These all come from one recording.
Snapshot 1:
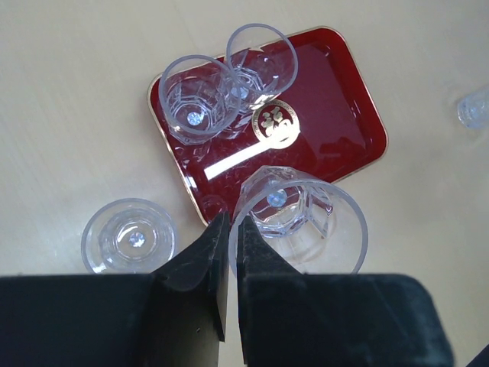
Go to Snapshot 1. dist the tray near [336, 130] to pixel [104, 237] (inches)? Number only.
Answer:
10.6
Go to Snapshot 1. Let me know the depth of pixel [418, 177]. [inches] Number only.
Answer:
15.0
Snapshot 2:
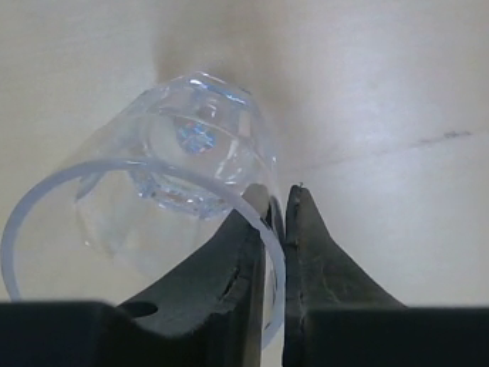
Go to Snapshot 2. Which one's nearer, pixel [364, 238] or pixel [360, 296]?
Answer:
pixel [360, 296]
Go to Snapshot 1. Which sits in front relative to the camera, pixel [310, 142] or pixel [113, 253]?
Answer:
pixel [113, 253]
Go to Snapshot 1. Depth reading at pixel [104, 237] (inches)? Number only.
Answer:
10.3
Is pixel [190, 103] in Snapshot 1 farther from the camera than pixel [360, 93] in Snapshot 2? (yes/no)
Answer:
yes
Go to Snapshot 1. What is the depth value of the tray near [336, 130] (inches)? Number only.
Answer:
13.6
